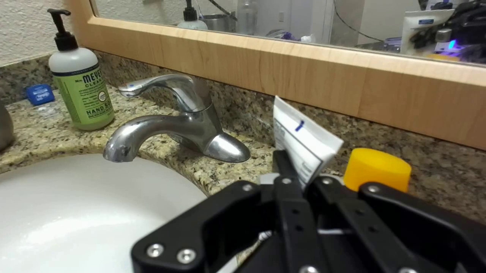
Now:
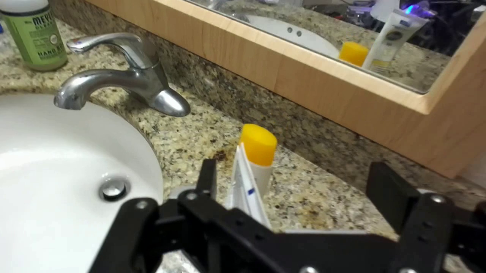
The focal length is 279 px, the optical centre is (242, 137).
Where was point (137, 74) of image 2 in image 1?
[190, 118]
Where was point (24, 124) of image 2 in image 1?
[70, 188]
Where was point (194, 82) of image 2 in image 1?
[250, 123]
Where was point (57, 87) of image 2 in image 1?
[104, 144]
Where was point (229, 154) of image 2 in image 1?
hidden
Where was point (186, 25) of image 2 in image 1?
[240, 59]
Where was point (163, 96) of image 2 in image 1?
[217, 142]
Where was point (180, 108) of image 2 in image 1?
[238, 153]
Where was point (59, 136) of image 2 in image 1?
[106, 199]
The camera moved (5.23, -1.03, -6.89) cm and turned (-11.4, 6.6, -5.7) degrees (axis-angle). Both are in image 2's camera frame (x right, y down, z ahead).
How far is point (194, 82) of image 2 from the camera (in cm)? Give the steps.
Same point in image 1: (250, 123)
Lens distortion: small
Without the rotation = (250, 123) rotated by (11.4, -6.6, 5.7) degrees = (222, 65)
Shift in x = 222 - 194 = 28 px
Pixels from centre = 222 - 242 = -20 px
Depth = (focal length * move right - pixels from centre * move ahead) / shift = (279 * 5.23 - (-20) * (-6.89)) / 28 = (1459.17 - 137.8) / 28 = 1321.37 / 28 = 47.2 cm
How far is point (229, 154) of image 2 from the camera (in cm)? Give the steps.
Same point in image 1: hidden, so can't triangulate
Depth by eye ≈ 39.7 cm
